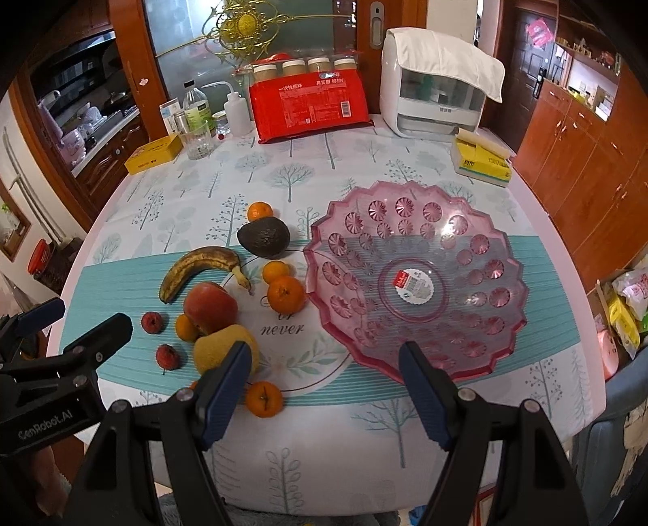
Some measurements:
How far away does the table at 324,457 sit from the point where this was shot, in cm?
Maybe 21.2cm.
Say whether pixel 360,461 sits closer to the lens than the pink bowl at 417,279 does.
yep
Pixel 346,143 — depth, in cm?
51.1cm, roughly.
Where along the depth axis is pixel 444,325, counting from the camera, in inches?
That's 10.9in.
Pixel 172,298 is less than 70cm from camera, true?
yep
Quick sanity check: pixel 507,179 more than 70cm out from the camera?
nope
